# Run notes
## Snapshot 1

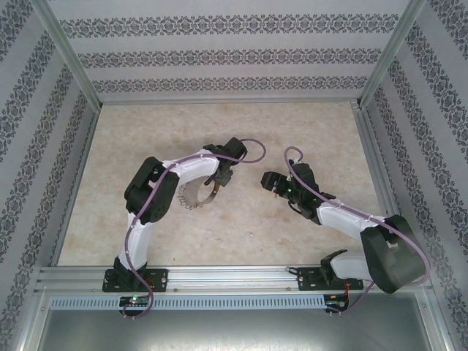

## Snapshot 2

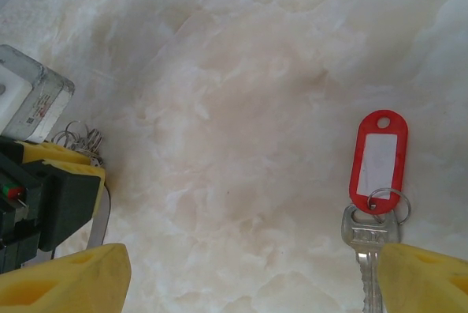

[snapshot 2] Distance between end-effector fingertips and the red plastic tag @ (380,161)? roughly 8.1 centimeters
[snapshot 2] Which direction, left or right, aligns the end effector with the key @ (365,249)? right
